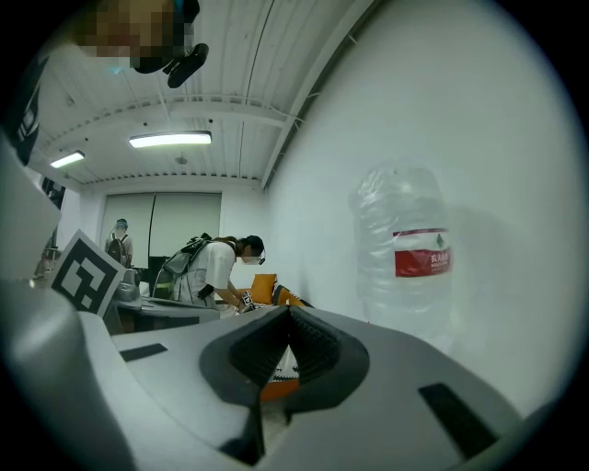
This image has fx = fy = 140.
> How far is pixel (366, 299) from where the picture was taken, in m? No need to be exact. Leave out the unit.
0.3
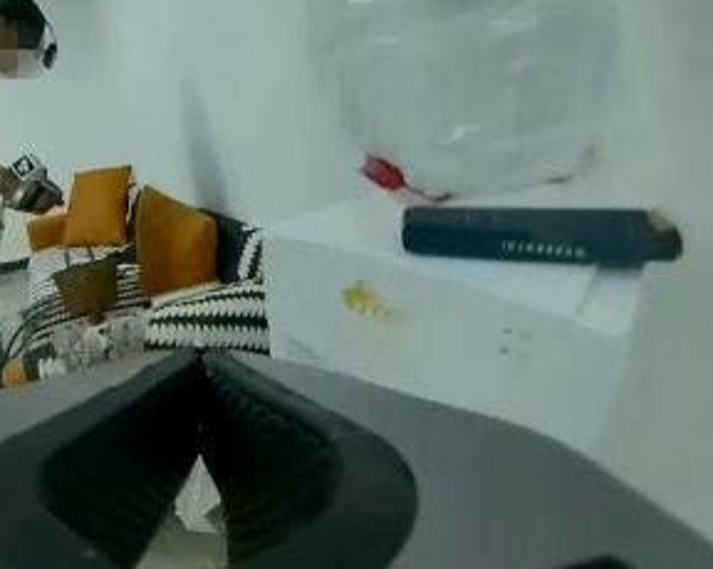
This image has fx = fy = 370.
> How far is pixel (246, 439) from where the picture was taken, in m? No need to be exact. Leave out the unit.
0.1
